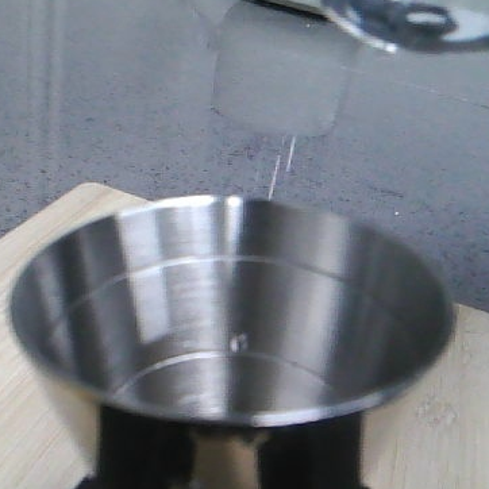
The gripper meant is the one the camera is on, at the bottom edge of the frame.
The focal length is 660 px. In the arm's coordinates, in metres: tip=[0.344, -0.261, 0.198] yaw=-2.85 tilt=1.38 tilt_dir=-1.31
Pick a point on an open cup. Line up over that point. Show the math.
Open cup: pixel (234, 323)
Going straight down, the gripper lands at: (220, 471)
Offset right in the image: about -0.001 m
Offset up in the image: about 0.014 m
Image right, in the arm's axes = (cos(yaw), sin(yaw)) = (cos(-2.85), sin(-2.85)) = (-0.958, -0.287)
Image up, in the arm's axes = (-sin(yaw), cos(yaw)) = (0.287, -0.958)
Move = offset right * image right + offset up * image up = -0.001 * (-0.958, -0.287) + 0.014 * (0.287, -0.958) = (0.005, -0.013) m
Goal = tip + move = (0.344, -0.261) + (0.005, -0.013) = (0.349, -0.274) m
Length of the move = sqrt(0.005^2 + (-0.013)^2) = 0.014 m
Lined up before moving (within 0.02 m)? 0.014 < 0.02, so yes
